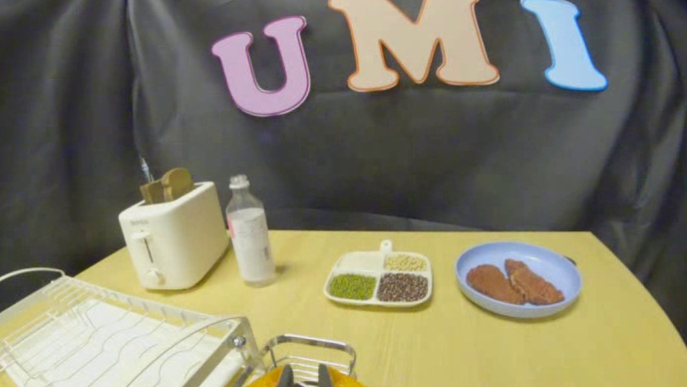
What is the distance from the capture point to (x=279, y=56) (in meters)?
0.80

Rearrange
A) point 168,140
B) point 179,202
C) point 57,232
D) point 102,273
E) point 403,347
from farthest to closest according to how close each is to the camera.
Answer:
1. point 168,140
2. point 57,232
3. point 102,273
4. point 179,202
5. point 403,347

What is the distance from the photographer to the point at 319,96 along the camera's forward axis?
80.0 centimetres

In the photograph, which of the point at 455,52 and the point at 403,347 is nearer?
the point at 403,347

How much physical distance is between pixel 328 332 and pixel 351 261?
0.593ft

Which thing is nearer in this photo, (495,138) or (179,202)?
(179,202)

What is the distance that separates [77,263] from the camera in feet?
2.45

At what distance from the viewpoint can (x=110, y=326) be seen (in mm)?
387

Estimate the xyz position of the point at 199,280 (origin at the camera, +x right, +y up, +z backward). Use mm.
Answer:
(-268, -182, -548)

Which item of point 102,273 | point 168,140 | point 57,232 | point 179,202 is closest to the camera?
point 179,202

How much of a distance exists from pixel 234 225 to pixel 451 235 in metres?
0.41

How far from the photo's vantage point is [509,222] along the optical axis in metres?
0.73

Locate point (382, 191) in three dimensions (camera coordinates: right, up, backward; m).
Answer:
(0.098, 0.009, -0.819)

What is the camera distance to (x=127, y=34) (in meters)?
0.89

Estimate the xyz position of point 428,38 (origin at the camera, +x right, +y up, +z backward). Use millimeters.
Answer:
(211, 434, -687)

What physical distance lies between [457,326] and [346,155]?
562mm

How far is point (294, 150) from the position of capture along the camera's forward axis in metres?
0.86

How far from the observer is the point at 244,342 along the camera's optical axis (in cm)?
28.2

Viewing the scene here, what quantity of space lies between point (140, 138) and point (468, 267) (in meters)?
1.12

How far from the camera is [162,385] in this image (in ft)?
0.90

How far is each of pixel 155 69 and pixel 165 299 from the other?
2.931ft

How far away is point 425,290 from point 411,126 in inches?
18.39
